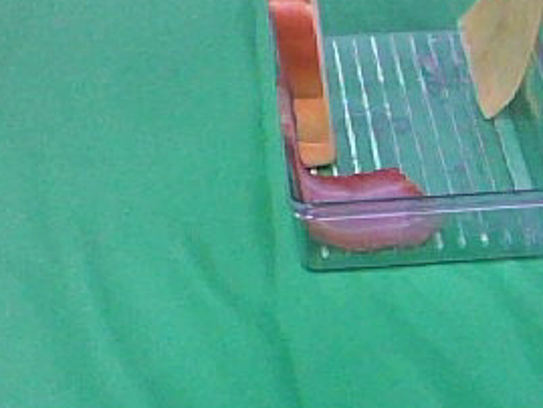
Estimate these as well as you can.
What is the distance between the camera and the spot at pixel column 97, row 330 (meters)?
approximately 0.437 meters

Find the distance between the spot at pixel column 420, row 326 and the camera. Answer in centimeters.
approximately 43.6 centimeters

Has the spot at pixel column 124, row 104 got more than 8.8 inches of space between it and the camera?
yes

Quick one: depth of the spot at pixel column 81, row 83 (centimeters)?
approximately 55.0 centimeters

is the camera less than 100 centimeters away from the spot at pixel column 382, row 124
yes

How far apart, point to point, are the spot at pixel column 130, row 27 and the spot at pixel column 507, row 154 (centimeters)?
approximately 22.9 centimeters

